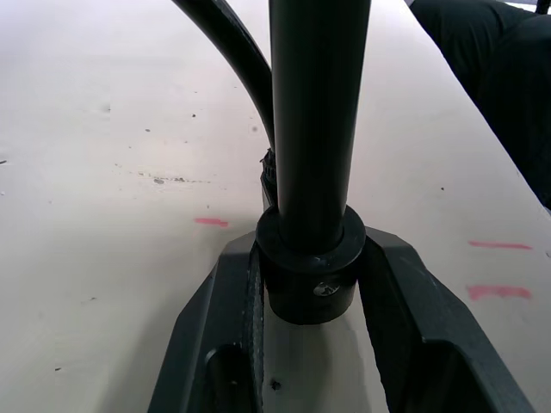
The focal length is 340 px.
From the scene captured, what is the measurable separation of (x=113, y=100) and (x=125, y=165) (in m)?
0.054

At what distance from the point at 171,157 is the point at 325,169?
100mm

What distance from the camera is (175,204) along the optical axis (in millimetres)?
130

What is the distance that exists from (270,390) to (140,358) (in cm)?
3.6

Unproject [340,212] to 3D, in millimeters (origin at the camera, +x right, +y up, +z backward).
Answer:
(14, -1, -74)

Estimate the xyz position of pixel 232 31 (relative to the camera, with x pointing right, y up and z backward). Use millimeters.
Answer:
(-9, 37, -71)

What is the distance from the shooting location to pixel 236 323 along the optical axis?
0.060 m

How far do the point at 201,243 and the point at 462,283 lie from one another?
0.089 m

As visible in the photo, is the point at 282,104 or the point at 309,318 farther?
the point at 309,318

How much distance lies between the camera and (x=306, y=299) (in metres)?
0.082

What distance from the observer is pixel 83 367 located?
0.089m

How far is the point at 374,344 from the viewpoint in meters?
0.077

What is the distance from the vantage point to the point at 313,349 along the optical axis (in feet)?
0.306

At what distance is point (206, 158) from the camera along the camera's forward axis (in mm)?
149

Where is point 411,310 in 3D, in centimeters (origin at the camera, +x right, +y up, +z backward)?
(2.5, -1.9, -6.2)

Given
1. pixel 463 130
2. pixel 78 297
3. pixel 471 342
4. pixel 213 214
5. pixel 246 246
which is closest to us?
pixel 471 342

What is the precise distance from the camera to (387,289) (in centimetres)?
6.9

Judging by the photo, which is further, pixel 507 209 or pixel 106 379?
pixel 507 209

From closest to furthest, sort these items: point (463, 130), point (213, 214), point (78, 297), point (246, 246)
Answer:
point (246, 246) → point (78, 297) → point (213, 214) → point (463, 130)

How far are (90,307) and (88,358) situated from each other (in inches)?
0.59

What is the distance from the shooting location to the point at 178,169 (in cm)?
14.4

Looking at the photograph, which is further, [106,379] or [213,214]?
[213,214]
